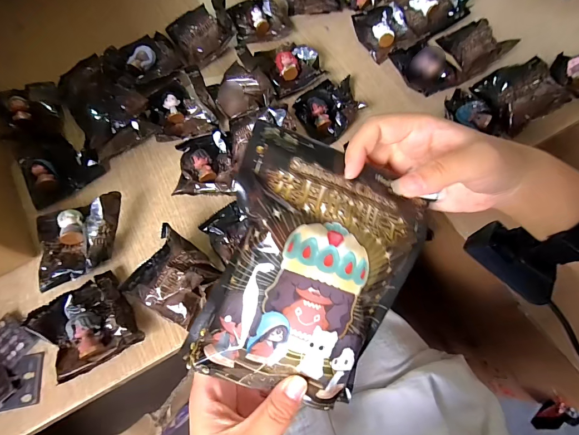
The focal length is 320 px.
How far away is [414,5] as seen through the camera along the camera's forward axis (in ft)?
1.582

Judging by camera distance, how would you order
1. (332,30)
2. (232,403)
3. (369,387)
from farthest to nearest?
(332,30) → (369,387) → (232,403)

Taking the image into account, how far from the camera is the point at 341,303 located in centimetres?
18.8

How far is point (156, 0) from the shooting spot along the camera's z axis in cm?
54.0

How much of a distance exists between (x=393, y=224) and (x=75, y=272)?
320mm

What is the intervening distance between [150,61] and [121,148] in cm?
14.1

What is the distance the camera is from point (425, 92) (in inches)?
17.41

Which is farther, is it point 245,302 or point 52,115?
point 52,115

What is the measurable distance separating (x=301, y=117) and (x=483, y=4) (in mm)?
428

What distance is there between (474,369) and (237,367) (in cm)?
72.1

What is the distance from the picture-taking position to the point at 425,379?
1.250ft

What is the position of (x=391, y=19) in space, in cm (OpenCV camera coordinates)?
(15.3, -29.8, 47.1)

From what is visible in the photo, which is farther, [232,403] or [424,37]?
[424,37]

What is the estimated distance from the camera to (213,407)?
0.202 m

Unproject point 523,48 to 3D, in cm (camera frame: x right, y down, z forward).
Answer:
(36.9, -26.7, 49.2)

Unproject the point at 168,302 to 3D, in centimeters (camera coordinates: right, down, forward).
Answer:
(-12.0, 8.4, 31.7)

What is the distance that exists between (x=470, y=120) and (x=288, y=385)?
1.260 ft

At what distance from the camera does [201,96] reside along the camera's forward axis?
39.9 cm

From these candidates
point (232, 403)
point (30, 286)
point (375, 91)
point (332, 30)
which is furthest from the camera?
point (332, 30)

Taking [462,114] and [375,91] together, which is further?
[375,91]

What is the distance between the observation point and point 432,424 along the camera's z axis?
0.361 metres

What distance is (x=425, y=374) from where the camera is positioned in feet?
1.266

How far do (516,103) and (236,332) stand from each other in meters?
0.436
